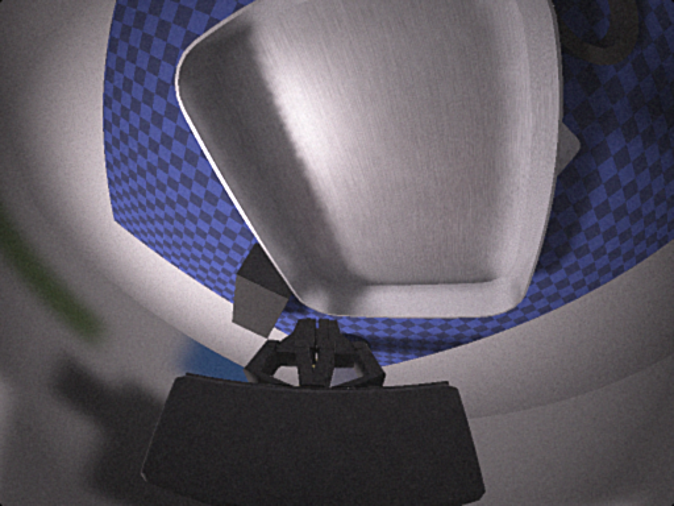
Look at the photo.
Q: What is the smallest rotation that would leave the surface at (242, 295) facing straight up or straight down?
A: Around 0 degrees.
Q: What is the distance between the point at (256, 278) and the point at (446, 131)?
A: Around 28.2 cm.
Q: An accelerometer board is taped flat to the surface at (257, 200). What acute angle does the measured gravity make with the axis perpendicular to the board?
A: Around 90 degrees.
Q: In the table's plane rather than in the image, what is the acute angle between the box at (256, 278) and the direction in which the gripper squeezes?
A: Around 68 degrees.
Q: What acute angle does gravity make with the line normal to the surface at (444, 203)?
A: Around 0 degrees.
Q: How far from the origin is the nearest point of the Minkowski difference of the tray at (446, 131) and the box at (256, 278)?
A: Around 0.7 cm.
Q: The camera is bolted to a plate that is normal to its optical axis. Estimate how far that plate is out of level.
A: Around 49 degrees.
